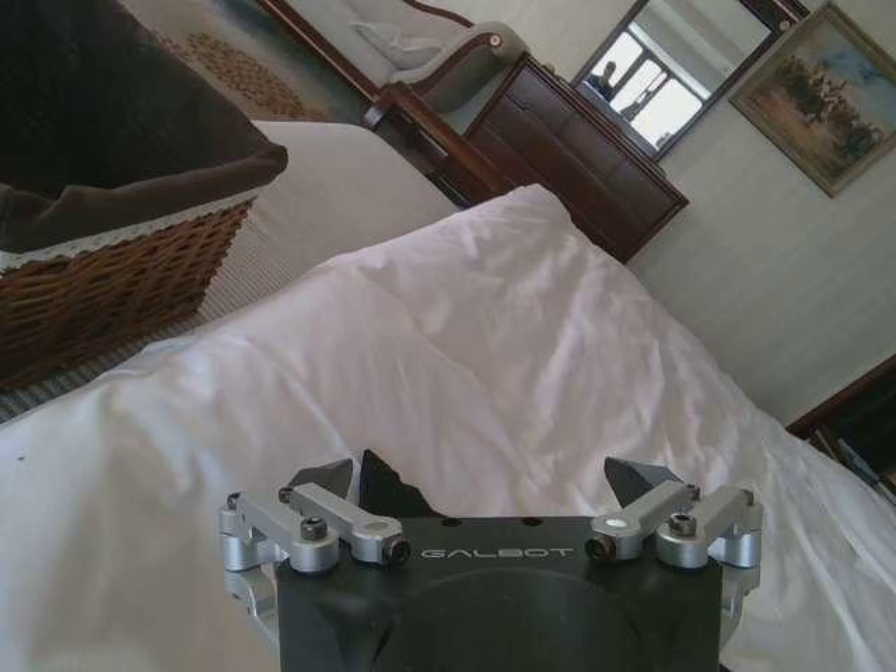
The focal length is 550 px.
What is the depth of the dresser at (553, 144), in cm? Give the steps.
Real span ≈ 113.3 cm
Opposite edges: (495, 92), (653, 235)
Apparent span = sqrt((653 - 495)^2 + (235 - 92)^2) = 213 px
Distance from the camera = focal length * real span / apparent span = 550 * 113.3 / 213 = 292.6 cm
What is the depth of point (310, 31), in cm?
281.8
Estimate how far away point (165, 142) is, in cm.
54.8
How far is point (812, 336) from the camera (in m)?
3.33
